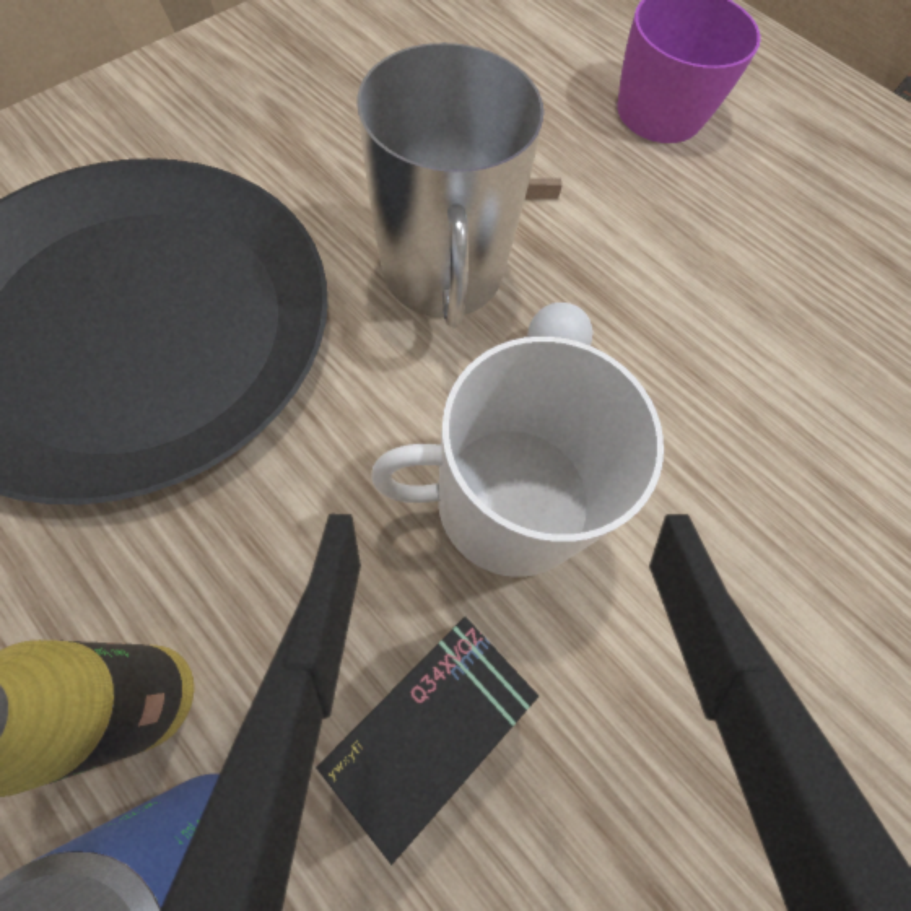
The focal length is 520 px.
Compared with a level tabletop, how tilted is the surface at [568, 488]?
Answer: 0 deg
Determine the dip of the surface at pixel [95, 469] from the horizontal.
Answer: 25 deg
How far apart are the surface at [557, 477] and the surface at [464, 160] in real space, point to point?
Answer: 225 mm
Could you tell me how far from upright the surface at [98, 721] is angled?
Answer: 0 deg
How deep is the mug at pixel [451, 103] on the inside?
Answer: 122 mm
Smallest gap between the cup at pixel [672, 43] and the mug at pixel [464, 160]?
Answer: 169 mm
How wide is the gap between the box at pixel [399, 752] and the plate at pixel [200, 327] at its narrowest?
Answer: 160 mm
